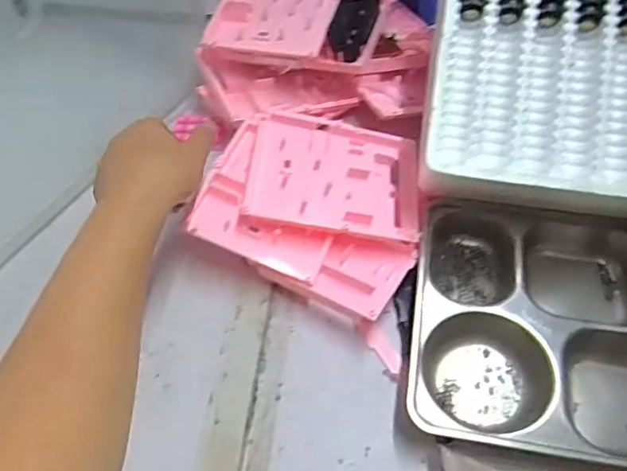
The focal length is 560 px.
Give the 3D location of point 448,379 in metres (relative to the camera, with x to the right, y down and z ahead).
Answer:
(0.110, 0.118, 0.460)

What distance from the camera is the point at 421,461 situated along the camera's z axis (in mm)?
426

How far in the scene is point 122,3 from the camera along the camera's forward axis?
2.567ft

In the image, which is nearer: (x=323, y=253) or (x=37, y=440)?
(x=37, y=440)

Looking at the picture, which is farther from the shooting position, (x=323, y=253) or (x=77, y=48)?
(x=77, y=48)

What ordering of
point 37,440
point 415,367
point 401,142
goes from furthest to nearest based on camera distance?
1. point 401,142
2. point 415,367
3. point 37,440

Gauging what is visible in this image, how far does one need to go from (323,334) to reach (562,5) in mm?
351

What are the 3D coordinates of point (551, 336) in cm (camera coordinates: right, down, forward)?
(19.0, 8.1, 45.2)

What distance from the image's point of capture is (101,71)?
789mm

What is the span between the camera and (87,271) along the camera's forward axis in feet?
1.089

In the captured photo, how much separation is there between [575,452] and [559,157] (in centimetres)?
23.7

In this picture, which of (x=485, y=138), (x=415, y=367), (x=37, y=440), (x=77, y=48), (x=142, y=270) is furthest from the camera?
(x=77, y=48)

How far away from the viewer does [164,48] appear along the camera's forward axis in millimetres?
798

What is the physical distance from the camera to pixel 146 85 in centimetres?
80.9

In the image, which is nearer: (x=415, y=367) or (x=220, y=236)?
(x=415, y=367)

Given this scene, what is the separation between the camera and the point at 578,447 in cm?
40.0

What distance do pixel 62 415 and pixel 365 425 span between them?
0.237 meters

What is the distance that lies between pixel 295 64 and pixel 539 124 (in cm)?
25.3

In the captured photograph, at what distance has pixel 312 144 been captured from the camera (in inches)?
21.59

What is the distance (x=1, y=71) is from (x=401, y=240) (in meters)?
0.574

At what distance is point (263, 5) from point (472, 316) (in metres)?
0.403

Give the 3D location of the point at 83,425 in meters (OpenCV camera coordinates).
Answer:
(-0.121, 0.100, 0.297)

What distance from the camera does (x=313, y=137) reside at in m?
0.554
